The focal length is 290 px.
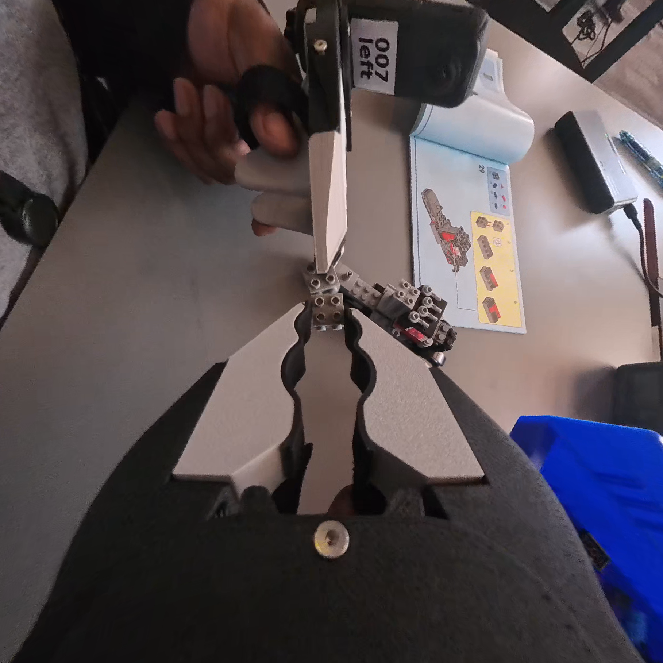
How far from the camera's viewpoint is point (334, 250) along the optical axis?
148 millimetres

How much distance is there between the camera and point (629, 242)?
379mm

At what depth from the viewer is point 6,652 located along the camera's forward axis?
146 millimetres

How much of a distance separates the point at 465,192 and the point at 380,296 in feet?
0.563

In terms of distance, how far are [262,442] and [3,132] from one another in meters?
0.226

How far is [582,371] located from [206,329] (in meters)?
0.366

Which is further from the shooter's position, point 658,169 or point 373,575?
point 658,169

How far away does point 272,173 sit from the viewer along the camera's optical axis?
0.511ft

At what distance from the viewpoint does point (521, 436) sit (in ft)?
0.722

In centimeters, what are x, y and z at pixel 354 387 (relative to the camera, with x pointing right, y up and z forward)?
(1.7, -4.4, 23.1)

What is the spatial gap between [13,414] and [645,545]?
44.4 cm

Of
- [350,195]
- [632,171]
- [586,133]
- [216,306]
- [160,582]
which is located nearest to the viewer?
[160,582]

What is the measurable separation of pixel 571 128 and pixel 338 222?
40.9cm

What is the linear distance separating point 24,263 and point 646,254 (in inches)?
24.96

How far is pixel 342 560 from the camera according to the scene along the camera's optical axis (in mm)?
48

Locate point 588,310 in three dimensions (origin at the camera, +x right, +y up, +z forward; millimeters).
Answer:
(287, 23, 328)

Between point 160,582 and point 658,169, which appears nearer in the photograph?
point 160,582

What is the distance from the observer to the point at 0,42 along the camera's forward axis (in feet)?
0.490

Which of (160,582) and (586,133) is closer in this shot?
(160,582)

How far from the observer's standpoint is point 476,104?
0.955 feet

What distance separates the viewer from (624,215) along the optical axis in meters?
0.388

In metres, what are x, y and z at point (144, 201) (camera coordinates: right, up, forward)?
(-0.136, 0.094, 0.215)

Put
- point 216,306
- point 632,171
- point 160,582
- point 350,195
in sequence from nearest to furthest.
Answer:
point 160,582
point 216,306
point 350,195
point 632,171
